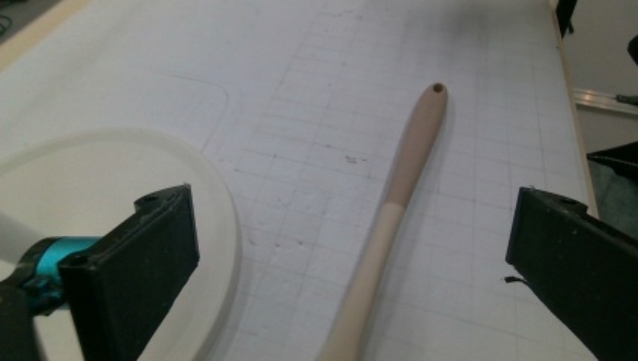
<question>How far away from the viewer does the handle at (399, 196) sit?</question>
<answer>209 millimeters</answer>
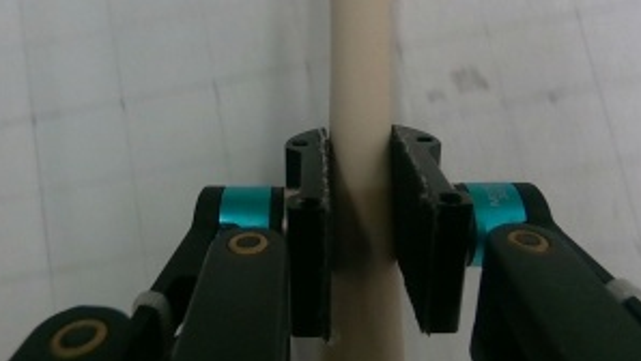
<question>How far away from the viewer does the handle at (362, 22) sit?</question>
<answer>95 millimeters</answer>
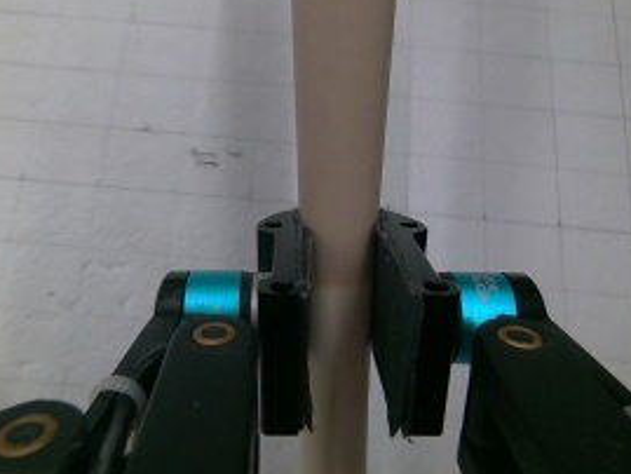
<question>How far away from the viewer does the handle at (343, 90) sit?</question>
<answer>81 millimeters</answer>
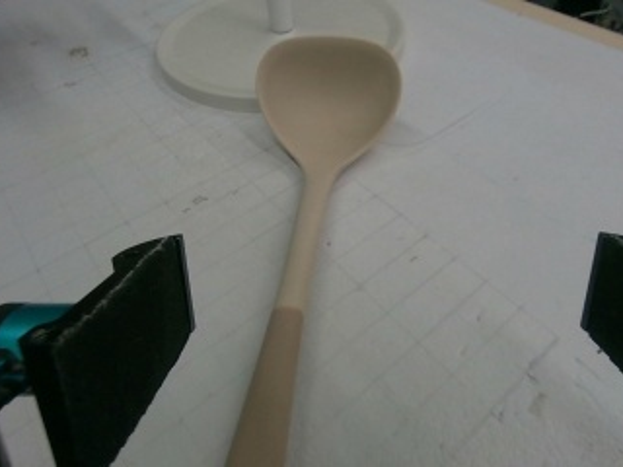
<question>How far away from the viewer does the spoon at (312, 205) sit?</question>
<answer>235 millimeters</answer>
